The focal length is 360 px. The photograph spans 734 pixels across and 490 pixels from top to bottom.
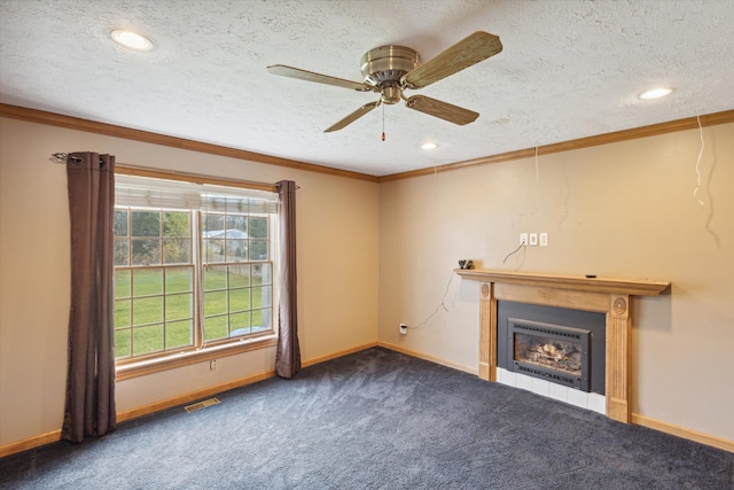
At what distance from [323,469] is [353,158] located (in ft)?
9.58

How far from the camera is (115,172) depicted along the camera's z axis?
2.96 meters

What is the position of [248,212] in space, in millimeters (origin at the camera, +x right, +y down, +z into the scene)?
(-1263, -342, 3869)

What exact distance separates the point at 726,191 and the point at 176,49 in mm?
3666

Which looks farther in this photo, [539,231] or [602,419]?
[539,231]

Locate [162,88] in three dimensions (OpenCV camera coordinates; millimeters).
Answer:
(-1249, -951, 2219)

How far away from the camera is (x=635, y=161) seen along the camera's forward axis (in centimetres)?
301

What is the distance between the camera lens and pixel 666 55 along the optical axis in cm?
179

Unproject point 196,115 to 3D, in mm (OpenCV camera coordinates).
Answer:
(-1253, -953, 2676)

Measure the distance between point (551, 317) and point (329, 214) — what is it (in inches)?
106

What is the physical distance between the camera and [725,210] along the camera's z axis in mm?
2633

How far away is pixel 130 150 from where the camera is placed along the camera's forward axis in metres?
3.03

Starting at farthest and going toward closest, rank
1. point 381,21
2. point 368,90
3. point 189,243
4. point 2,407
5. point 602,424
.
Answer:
point 189,243, point 602,424, point 2,407, point 368,90, point 381,21

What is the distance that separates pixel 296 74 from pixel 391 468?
2423 millimetres

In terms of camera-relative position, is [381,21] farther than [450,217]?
No

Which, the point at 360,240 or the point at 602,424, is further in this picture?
the point at 360,240

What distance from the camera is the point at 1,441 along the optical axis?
252 centimetres

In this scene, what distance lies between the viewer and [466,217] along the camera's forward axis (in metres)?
4.18

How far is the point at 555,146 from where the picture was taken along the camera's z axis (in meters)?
3.43

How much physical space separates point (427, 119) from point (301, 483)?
2.62 meters

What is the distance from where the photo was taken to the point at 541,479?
230 centimetres

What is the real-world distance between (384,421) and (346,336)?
1.82 m

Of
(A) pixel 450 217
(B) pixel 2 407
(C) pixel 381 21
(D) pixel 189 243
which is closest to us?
(C) pixel 381 21
